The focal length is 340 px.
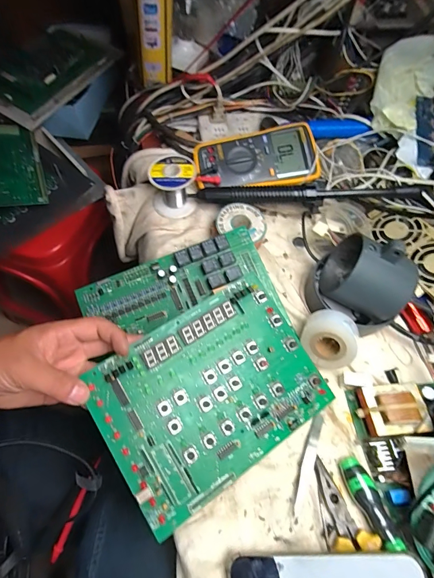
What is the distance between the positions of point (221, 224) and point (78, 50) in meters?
0.642

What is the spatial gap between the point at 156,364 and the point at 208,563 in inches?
7.21

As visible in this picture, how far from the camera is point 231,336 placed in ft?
1.219

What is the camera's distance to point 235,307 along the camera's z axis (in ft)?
1.237

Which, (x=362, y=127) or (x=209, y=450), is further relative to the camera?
(x=362, y=127)

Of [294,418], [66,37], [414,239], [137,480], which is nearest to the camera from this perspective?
[137,480]

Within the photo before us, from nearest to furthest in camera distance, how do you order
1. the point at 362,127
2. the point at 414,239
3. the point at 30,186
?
the point at 414,239 → the point at 362,127 → the point at 30,186

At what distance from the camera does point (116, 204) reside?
497 millimetres

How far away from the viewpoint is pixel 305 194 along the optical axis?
1.545 ft

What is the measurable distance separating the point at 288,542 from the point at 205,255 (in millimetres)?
299

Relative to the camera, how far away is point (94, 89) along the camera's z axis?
0.731 m

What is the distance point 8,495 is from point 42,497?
4.0 cm

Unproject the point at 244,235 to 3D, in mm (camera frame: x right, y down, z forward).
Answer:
(33, -73, 443)

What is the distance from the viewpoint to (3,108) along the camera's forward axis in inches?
27.07

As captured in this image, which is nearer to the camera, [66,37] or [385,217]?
[385,217]

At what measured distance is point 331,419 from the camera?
403 millimetres

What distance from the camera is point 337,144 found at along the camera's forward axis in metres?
0.549

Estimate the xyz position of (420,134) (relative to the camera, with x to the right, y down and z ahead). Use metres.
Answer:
(0.292, -0.228, 0.507)

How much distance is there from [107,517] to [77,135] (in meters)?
0.742

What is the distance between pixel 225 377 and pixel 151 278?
14.8 cm

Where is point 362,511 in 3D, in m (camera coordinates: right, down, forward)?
(0.138, 0.212, 0.365)

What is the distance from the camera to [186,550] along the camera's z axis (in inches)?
13.56

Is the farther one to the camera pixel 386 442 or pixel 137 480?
pixel 386 442
